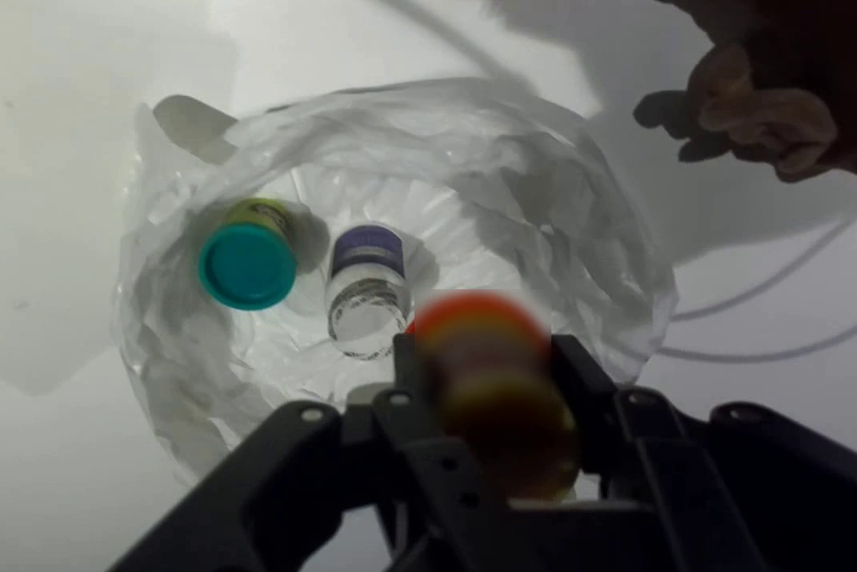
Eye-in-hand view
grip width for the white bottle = 4.2 cm
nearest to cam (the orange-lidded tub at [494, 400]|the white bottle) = the orange-lidded tub
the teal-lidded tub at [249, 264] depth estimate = 30.7 cm
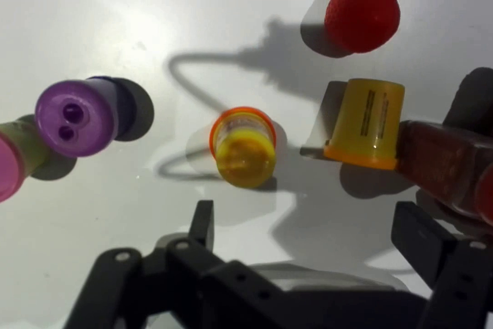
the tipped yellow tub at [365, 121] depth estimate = 21.9 cm
